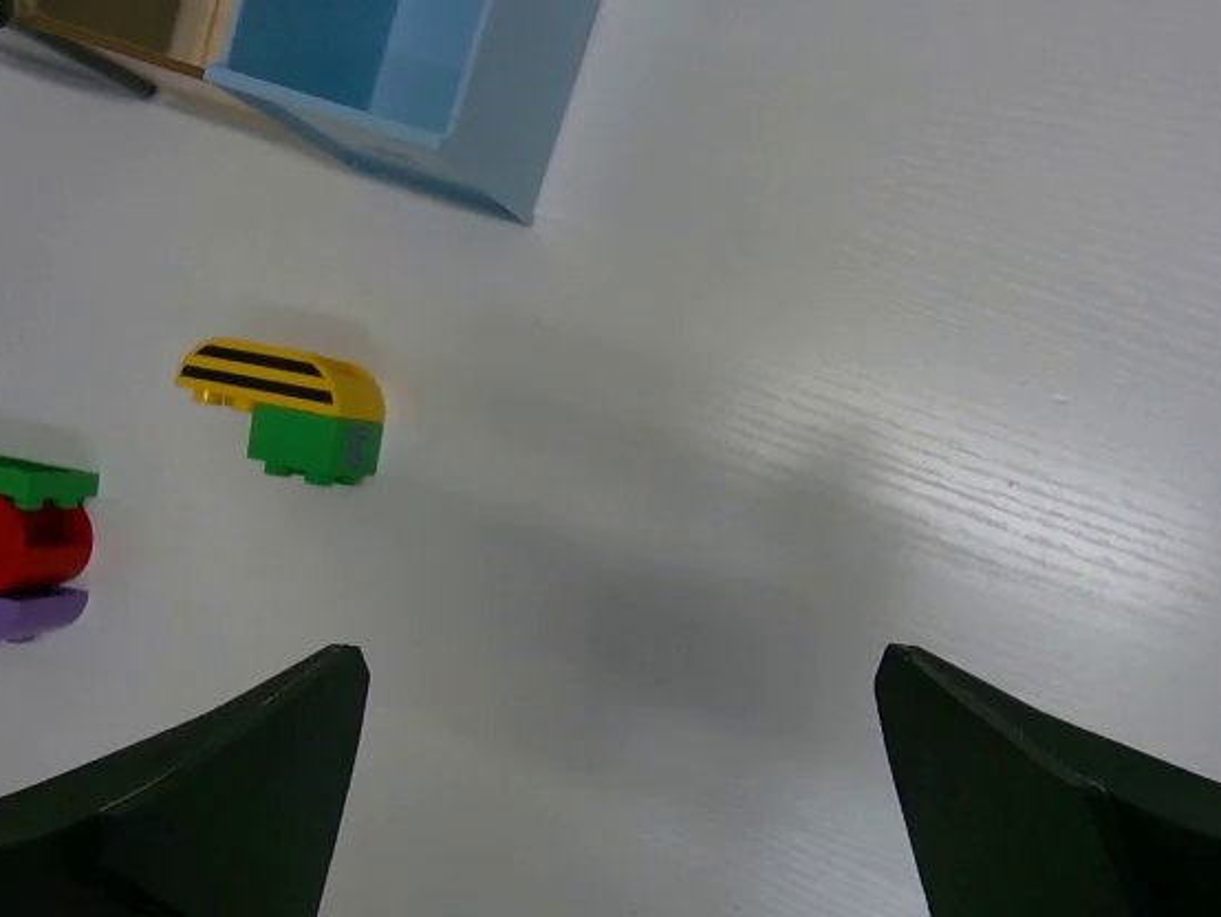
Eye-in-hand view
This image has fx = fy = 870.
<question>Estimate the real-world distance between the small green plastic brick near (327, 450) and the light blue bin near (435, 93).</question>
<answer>5 in.</answer>
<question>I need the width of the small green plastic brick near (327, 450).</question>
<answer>1 in.</answer>
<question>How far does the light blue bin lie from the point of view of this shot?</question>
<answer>12 in.</answer>
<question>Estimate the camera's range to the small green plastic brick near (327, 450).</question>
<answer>11 in.</answer>
